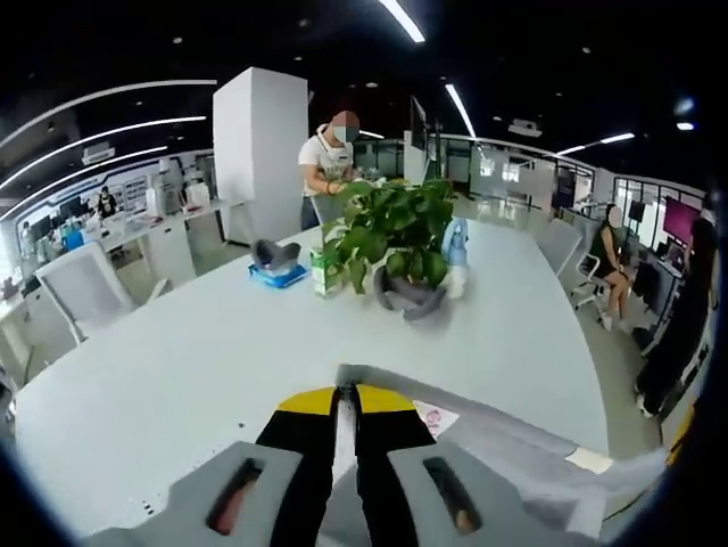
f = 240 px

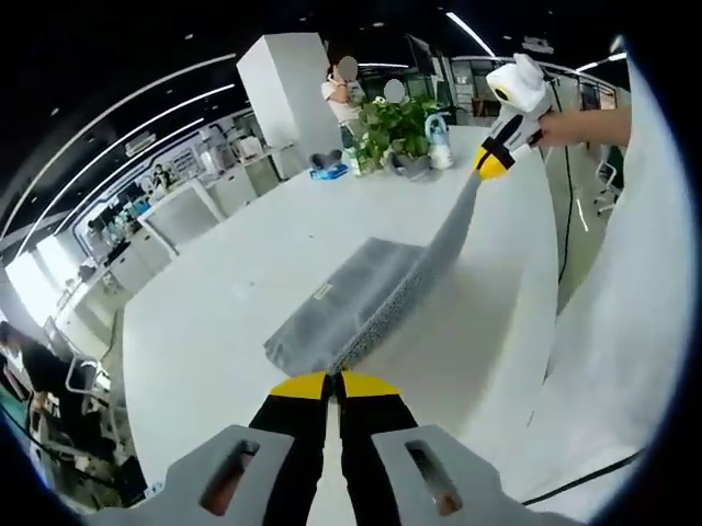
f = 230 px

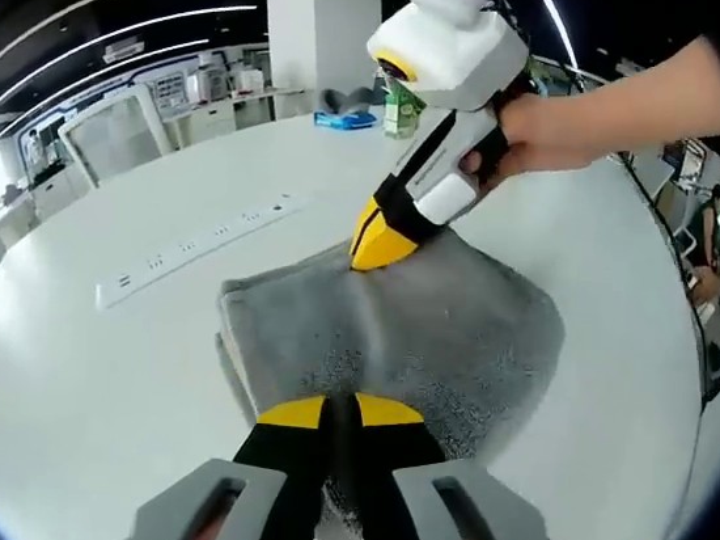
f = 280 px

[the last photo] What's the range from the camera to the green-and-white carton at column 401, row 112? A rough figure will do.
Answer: 2 feet
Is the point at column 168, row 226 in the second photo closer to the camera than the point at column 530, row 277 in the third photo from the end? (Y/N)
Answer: N
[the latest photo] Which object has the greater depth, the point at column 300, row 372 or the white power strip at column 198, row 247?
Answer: The white power strip at column 198, row 247
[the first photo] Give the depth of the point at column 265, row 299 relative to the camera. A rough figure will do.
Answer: 2 feet
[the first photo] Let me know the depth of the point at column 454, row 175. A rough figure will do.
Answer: 18 feet
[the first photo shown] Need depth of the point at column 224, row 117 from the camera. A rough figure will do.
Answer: 9 feet
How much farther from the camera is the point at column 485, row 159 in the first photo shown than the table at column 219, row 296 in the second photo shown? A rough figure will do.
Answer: 14 feet
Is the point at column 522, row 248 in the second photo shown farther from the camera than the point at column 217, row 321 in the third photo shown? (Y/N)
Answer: Y
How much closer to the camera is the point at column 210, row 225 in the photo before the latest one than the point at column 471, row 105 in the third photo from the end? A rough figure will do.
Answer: 9 feet
